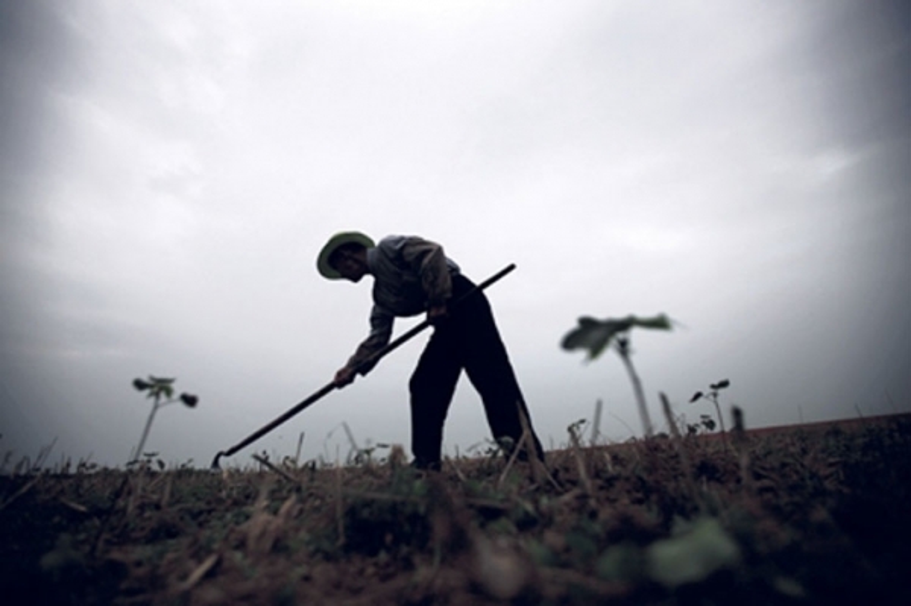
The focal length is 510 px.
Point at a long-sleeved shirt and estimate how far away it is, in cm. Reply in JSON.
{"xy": [403, 287], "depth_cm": 267.4}
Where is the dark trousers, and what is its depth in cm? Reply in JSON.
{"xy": [480, 368], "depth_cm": 233.5}
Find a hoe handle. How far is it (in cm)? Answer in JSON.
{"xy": [359, 366], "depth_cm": 268.7}
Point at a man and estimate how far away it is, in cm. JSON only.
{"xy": [448, 345], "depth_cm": 247.3}
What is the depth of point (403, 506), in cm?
133.6
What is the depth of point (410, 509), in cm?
131.0
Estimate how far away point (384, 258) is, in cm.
267.2
